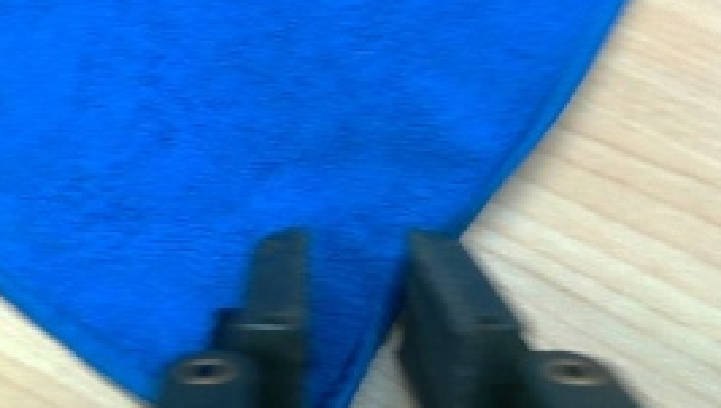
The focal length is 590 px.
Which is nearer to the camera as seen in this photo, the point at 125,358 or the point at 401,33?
the point at 125,358

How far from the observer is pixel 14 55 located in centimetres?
12.5

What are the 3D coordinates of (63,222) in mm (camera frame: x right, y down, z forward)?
(-54, 3, 101)

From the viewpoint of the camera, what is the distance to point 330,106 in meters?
0.120

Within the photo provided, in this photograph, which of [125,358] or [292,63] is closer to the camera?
[125,358]

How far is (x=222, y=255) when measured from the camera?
99 millimetres

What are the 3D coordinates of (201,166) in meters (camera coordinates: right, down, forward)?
(-0.030, -0.007, 0.110)

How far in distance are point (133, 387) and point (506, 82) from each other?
93 mm

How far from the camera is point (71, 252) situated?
9.8cm

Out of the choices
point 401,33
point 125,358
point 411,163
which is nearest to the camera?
point 125,358

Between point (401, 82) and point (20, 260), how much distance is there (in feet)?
0.264

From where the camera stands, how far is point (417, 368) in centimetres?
8.6

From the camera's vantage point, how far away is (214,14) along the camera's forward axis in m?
0.134

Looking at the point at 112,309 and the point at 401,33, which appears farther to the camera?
the point at 401,33

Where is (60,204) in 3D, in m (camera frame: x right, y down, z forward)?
(-0.055, 0.000, 0.104)

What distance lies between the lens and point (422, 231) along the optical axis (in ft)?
0.313

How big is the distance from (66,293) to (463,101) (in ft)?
0.273

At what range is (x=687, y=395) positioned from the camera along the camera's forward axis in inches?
4.35

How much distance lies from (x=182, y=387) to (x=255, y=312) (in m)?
0.014

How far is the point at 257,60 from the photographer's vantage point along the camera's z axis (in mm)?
127

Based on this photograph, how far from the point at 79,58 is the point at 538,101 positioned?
0.098 m

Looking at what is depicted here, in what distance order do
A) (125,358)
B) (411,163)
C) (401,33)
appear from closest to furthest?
(125,358) < (411,163) < (401,33)

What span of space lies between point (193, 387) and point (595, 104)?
0.368ft
